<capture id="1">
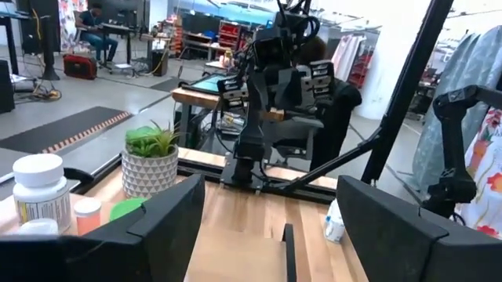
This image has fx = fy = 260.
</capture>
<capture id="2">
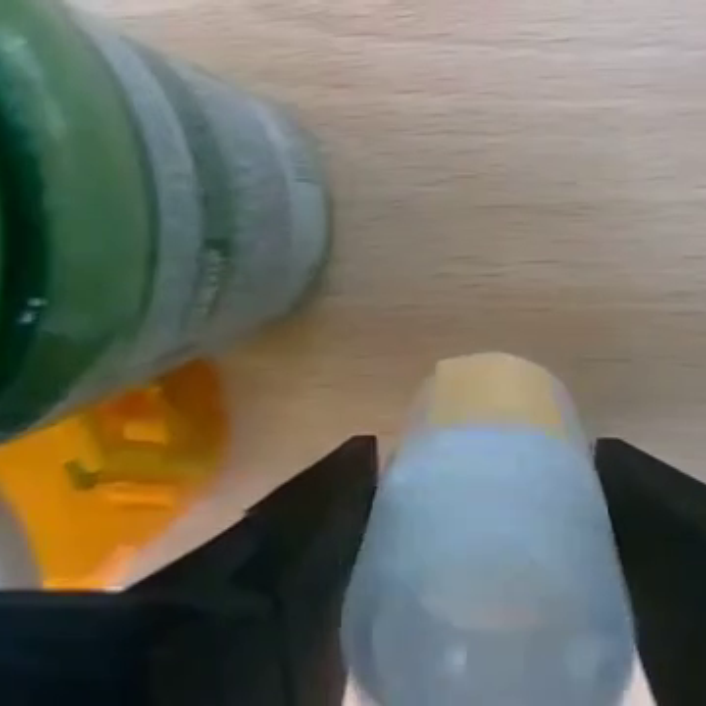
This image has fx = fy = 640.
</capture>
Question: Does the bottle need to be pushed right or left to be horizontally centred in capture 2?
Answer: left

